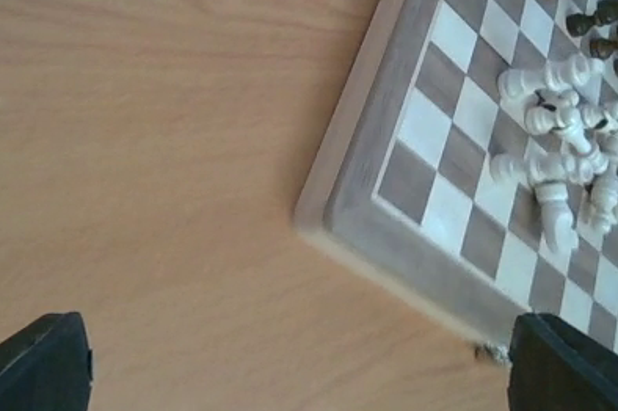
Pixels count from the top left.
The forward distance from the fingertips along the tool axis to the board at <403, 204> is 6.6 inches.
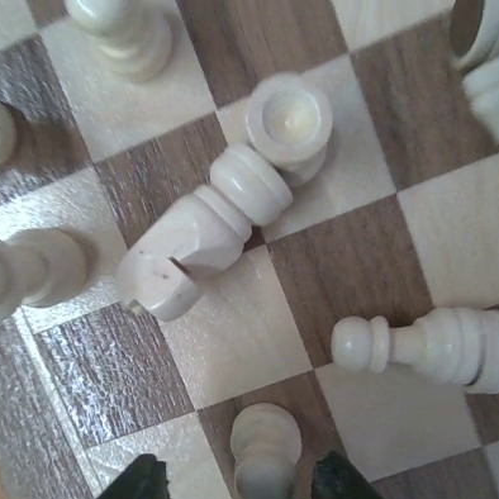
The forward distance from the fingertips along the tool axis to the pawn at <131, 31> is 1.2 inches.
